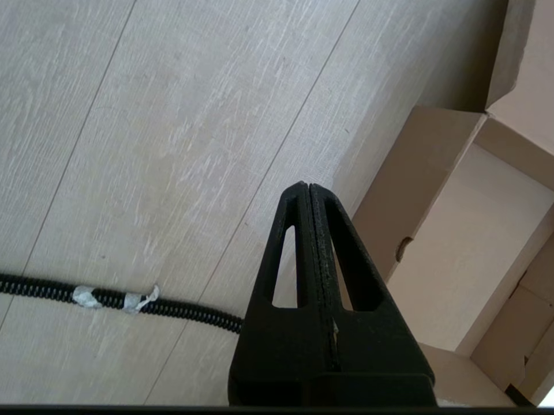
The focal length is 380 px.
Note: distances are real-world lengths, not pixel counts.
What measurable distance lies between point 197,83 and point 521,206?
0.482 m

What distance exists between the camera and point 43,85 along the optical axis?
37.9 centimetres

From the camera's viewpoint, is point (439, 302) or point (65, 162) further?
point (439, 302)

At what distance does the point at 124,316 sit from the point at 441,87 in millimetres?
491

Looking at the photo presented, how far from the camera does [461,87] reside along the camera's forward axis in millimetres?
487

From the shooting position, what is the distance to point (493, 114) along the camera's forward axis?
1.158 ft

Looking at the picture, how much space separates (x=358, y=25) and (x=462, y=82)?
0.532ft

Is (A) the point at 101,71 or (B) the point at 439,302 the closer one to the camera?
(A) the point at 101,71

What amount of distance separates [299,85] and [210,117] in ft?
0.363

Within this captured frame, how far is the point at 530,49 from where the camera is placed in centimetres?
37.1

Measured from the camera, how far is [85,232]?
422 millimetres

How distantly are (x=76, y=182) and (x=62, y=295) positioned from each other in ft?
0.428

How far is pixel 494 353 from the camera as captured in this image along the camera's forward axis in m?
0.566

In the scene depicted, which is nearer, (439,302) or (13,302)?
(13,302)

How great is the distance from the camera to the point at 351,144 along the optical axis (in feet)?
1.547

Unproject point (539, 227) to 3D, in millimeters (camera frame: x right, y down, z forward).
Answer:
(392, 30, 556)

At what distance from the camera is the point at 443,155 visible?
0.382 meters

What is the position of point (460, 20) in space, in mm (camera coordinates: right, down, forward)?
(227, -232, 464)

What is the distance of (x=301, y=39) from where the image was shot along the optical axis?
42.6 cm

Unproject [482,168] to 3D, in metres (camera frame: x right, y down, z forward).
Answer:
(0.279, -0.053, 0.510)

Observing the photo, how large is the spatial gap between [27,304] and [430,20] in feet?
1.908
